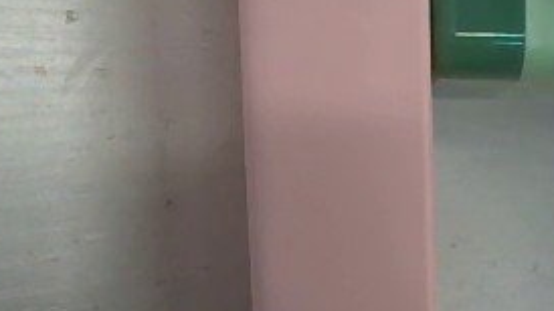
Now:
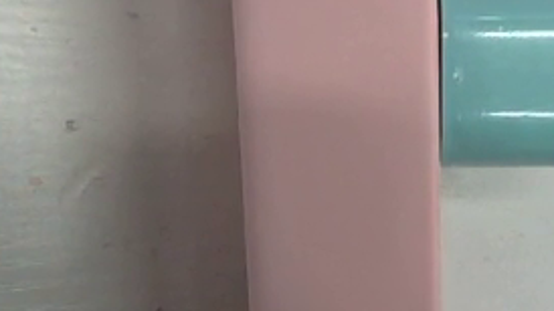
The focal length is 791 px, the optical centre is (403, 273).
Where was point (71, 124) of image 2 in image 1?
[71, 14]
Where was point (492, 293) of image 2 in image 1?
[500, 199]
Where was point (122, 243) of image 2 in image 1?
[128, 135]
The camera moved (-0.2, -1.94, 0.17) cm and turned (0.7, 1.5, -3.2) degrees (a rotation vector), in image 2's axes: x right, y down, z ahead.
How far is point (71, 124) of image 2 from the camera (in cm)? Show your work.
In image 1: (71, 14)
Lens distortion: small
Corrected for the turn = (71, 14) rotated by (-0.7, -1.5, 3.2) degrees = (63, 3)
Disparity in y = 3 − 124 = -121 px
Pixels from centre = 3 − 273 = -270 px
Depth = (focal length × move down − pixels from centre × move ahead) / disparity = (791 × (-1.94) − (-270) × 0.17) / (-121) = (-1534.54 − (-45.9)) / (-121) = -1488.64 / (-121) = 12.3 cm
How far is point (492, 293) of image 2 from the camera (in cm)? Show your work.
In image 1: (500, 199)
Lens distortion: small
Corrected for the turn = (500, 199) rotated by (-0.7, -1.5, 3.2) degrees = (483, 214)
Disparity in y = 214 − 293 = -79 px
Pixels from centre = 214 − 273 = -59 px
Depth = (focal length × move down − pixels from centre × move ahead) / disparity = (791 × (-1.94) − (-59) × 0.17) / (-79) = (-1534.54 − (-10.03)) / (-79) = -1524.51 / (-79) = 19.3 cm
